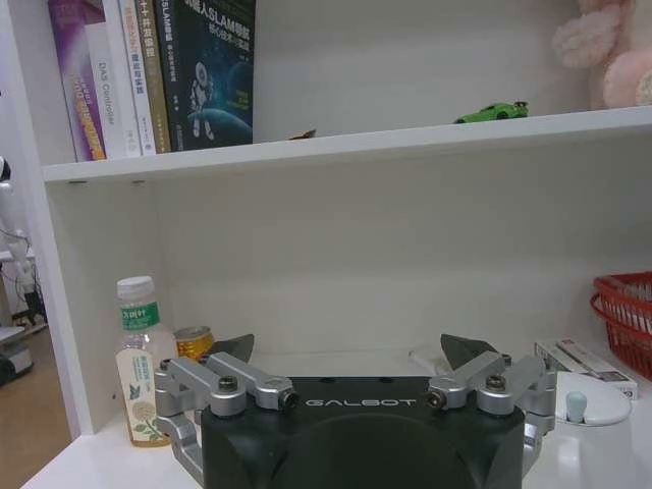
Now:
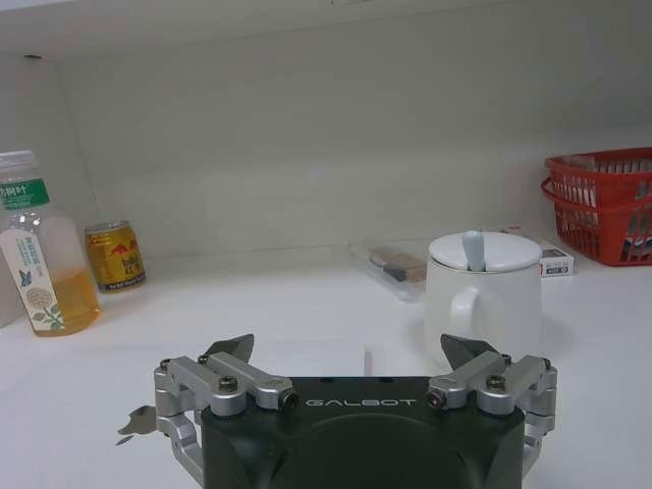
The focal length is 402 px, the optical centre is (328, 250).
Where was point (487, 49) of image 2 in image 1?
[535, 182]
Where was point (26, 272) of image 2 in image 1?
[136, 387]
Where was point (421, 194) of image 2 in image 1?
[475, 305]
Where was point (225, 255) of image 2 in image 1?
[288, 356]
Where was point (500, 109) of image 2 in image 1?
[548, 233]
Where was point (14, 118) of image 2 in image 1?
[121, 236]
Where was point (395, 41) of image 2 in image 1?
[454, 174]
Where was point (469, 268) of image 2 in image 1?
[567, 418]
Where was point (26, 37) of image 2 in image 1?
[149, 177]
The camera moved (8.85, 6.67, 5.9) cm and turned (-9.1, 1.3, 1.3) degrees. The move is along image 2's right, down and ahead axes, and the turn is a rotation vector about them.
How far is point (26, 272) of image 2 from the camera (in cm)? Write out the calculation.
In image 1: (136, 387)
Lens distortion: small
Without the rotation = (136, 387) rotated by (9.1, -1.3, -1.3) degrees = (135, 324)
Parallax in x = 135 − 26 = 109 px
Pixels from centre = 135 − 328 = -193 px
Depth = (focal length × move right − pixels from centre × move ahead) ÷ parallax = (402 × 8.85 − (-193) × 5.9) ÷ 109 = (3557.7 − (-1138.7)) ÷ 109 = 4696.4 ÷ 109 = 43.1 cm
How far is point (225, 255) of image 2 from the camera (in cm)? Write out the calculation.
In image 1: (288, 356)
Lens distortion: small
Without the rotation = (288, 356) rotated by (9.1, -1.3, -1.3) degrees = (282, 291)
Parallax in x = 282 − 225 = 57 px
Pixels from centre = 282 − 328 = -46 px
Depth = (focal length × move right − pixels from centre × move ahead) ÷ parallax = (402 × 8.85 − (-46) × 5.9) ÷ 57 = (3557.7 − (-271.4)) ÷ 57 = 3829.1 ÷ 57 = 67.2 cm
